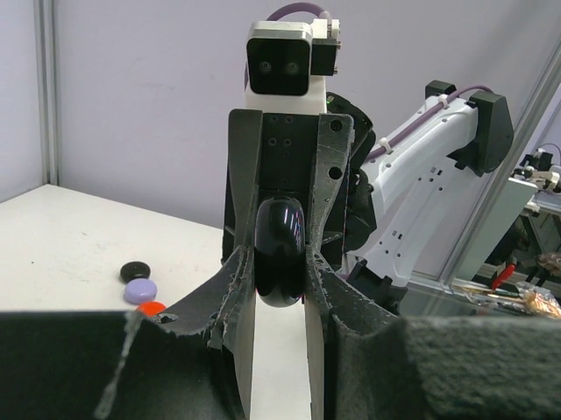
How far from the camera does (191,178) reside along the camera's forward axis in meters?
0.830

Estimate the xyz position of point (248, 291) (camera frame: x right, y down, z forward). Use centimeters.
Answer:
(-1.0, 2.5, 11.1)

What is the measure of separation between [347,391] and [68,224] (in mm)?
780

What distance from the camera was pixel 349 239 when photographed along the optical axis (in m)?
0.340

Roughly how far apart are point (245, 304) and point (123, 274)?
0.542m

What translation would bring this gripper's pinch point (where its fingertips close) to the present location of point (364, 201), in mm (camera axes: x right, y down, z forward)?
(85, -30, 201)

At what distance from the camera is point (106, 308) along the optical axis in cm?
51.9

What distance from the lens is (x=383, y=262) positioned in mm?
502

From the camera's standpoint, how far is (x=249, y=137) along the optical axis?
0.698 ft

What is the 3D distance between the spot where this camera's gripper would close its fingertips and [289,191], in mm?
87

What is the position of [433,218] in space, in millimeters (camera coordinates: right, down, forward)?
(216, 7, 486)

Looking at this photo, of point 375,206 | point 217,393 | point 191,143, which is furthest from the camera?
point 191,143

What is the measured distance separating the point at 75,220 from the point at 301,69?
66.7 cm

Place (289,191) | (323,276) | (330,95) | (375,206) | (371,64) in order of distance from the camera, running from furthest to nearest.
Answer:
(371,64), (375,206), (330,95), (289,191), (323,276)

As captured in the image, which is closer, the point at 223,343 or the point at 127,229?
the point at 223,343

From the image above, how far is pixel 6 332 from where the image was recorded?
0.033 metres

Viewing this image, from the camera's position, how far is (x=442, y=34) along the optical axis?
0.659 m

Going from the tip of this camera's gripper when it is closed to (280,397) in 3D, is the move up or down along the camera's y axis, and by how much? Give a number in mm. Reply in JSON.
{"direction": "down", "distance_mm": 226}

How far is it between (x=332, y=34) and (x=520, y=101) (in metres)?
0.652

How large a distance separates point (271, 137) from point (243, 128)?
22mm

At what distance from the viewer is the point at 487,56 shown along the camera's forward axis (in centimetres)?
66.5

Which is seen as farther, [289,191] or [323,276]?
[289,191]

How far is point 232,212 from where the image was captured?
0.219 meters

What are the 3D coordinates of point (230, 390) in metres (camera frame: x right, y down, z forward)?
(-0.012, 0.041, 0.080)

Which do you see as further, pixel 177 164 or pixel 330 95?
pixel 177 164

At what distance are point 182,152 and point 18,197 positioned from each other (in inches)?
14.47

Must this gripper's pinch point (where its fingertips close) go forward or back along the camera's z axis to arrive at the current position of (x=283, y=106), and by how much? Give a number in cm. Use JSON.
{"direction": "forward", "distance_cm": 8.9}
